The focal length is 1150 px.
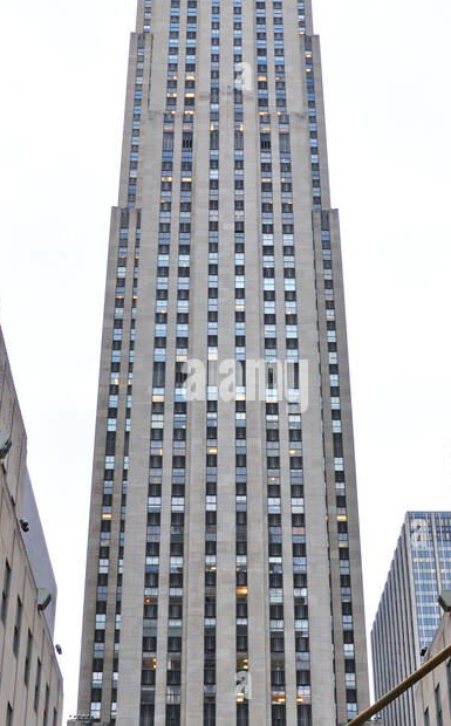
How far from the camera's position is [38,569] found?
7581cm

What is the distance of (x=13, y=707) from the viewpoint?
45.9 m

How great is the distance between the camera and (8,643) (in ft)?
148

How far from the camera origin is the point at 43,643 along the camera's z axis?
53882 millimetres
